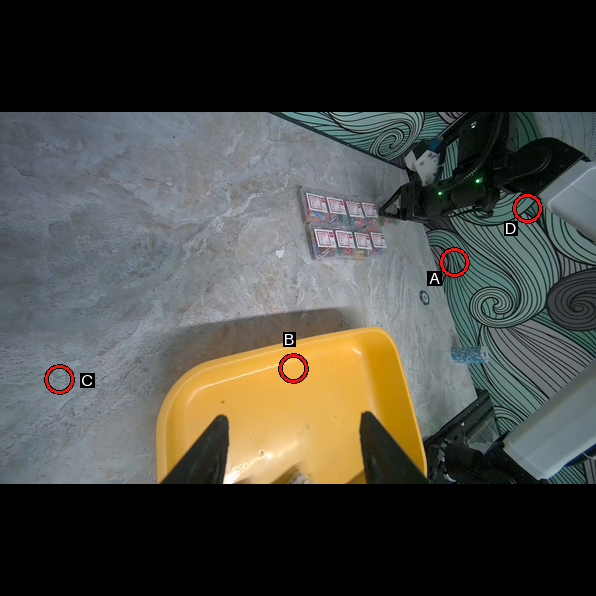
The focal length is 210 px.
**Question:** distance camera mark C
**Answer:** 8.1 inches

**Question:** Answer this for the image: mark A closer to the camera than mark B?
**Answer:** no

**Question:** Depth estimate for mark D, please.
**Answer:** 20.7 inches

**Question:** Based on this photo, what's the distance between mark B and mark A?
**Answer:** 25.5 inches

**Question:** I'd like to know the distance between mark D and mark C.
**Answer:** 36.6 inches

